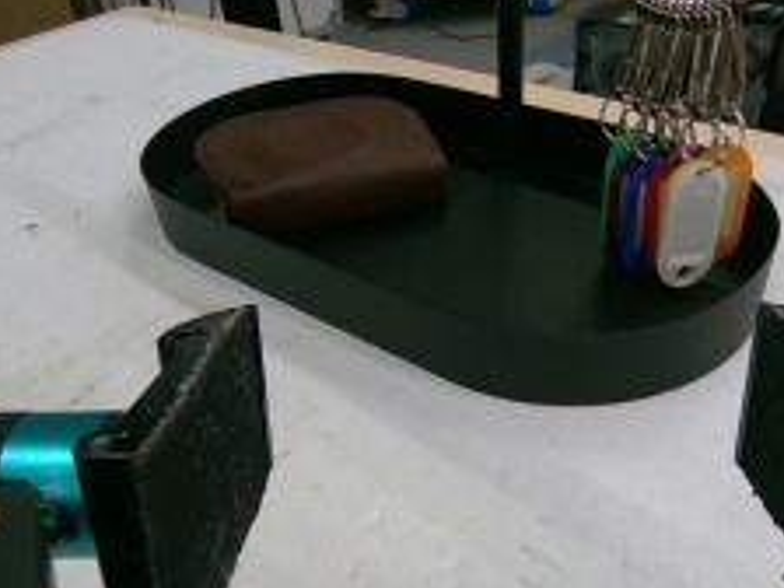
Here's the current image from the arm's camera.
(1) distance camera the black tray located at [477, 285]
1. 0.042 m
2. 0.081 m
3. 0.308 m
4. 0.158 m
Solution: 3. 0.308 m
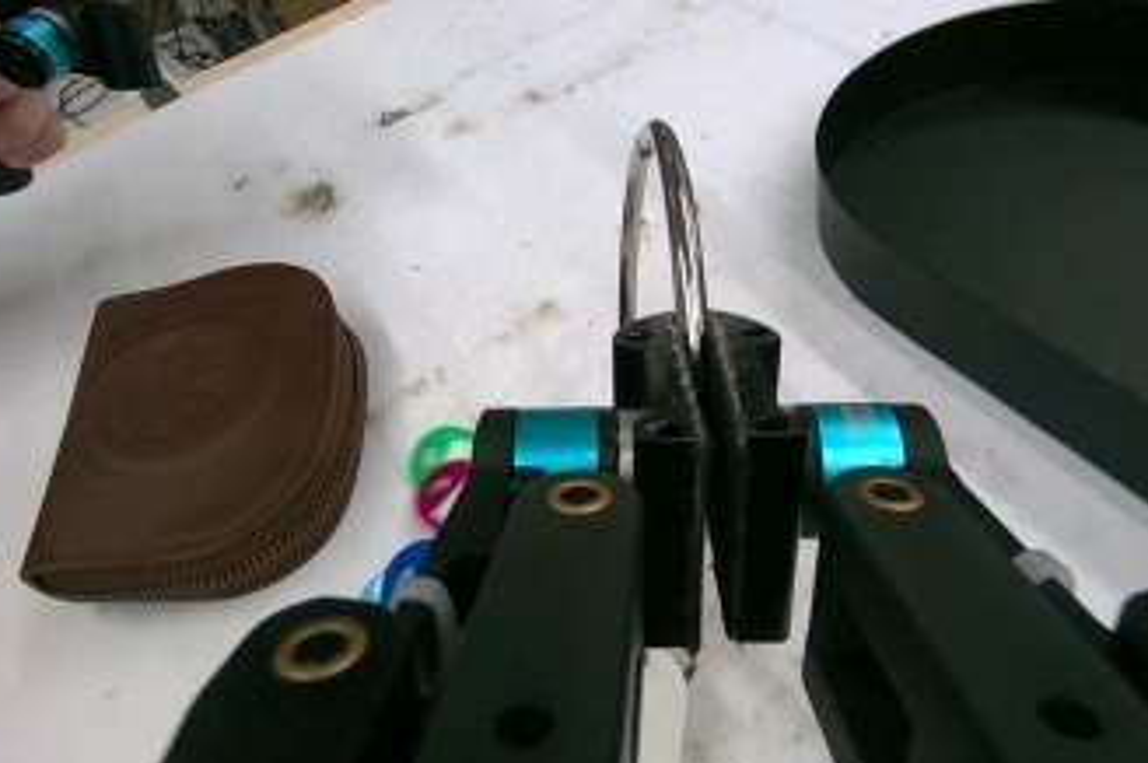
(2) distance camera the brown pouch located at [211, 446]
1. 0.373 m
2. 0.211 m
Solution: 2. 0.211 m
